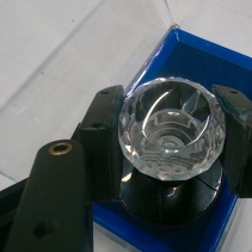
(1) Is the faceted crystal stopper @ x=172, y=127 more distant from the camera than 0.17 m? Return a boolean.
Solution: false
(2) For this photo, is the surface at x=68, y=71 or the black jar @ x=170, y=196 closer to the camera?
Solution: The black jar @ x=170, y=196 is closer to the camera.
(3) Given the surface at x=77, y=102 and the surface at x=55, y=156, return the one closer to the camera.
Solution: The surface at x=55, y=156, by the look of it.
